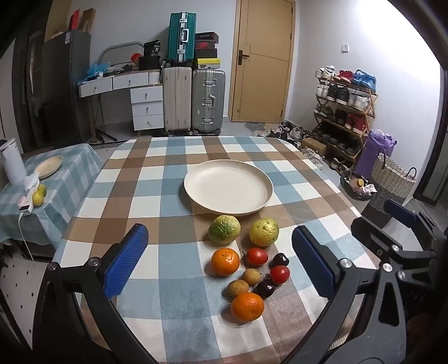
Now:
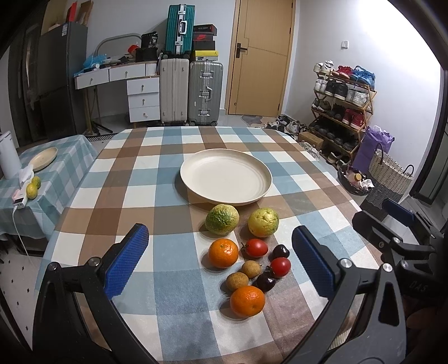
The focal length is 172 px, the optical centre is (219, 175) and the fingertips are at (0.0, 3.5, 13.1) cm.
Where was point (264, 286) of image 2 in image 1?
[264, 293]
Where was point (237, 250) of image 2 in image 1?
[239, 259]
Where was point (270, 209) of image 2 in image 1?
[270, 220]
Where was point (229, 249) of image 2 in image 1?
[231, 258]
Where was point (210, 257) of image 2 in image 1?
[213, 265]
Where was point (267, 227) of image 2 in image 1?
[267, 237]
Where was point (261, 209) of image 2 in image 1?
[261, 219]
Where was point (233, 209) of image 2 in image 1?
[234, 219]
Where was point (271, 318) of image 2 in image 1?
[271, 323]
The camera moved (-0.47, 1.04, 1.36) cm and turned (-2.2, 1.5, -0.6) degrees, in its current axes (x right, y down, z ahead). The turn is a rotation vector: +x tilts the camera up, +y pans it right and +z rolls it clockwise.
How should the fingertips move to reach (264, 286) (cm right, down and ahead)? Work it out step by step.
Same point in image 1: (264, 293)
Lens distortion: too large to triangulate
Depth ~ 20.4 cm
Right of the camera ~ 6.5 cm
Down from the camera ~ 16.0 cm
From the fingertips = (right, down, depth) - fingertips = (6.5, 16.0, 20.4) - (0.0, 3.5, 13.1) = (6.5, 12.5, 7.3) cm
Between the fingers? no
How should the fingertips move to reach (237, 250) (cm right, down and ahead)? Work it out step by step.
Same point in image 1: (239, 259)
Lens distortion: small
Corrected for the turn = (239, 259) rotated by (2.2, -1.5, 0.6) degrees = (233, 251)
Parallax in x = 233 - 237 = -4 px, too small to triangulate
Depth ~ 24.2 cm
Right of the camera ~ 2.7 cm
Down from the camera ~ 11.4 cm
From the fingertips = (right, down, depth) - fingertips = (2.7, 11.4, 24.2) - (0.0, 3.5, 13.1) = (2.7, 7.9, 11.1) cm
Between the fingers? no
